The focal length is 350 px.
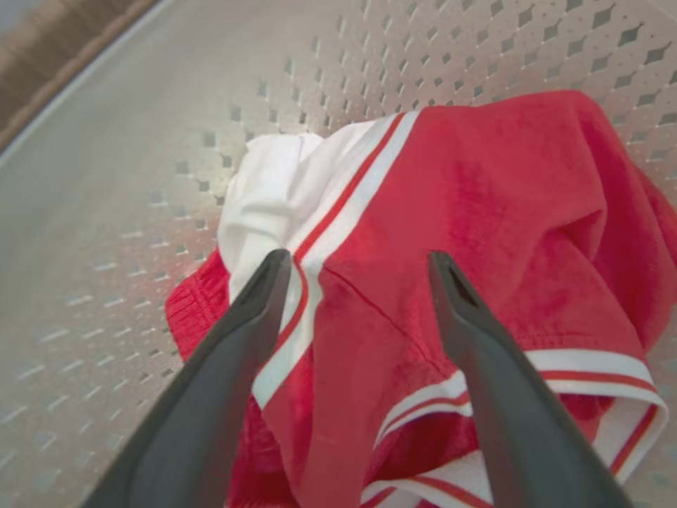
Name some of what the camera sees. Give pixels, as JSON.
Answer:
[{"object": "red cloth", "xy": [518, 211]}, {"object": "perforated basket wall", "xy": [74, 247]}]

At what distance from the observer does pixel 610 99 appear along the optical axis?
14.5 centimetres

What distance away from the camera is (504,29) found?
144mm

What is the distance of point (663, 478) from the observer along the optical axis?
13.7 centimetres

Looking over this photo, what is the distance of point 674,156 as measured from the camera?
0.14 m

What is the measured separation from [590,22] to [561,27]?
1.1 centimetres

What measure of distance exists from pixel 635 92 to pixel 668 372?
0.14 metres

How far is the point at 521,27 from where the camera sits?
0.14 meters

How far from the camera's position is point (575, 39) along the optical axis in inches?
5.28

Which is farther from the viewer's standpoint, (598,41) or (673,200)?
(673,200)

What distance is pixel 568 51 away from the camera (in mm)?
139

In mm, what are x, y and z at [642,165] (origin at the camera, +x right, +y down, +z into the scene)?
(147, -43, 155)

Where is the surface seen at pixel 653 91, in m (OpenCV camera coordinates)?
(0.131, -0.067, 0.131)

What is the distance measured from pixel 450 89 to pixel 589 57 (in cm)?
6.1

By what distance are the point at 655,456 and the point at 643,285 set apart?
79mm

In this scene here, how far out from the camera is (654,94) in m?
0.13
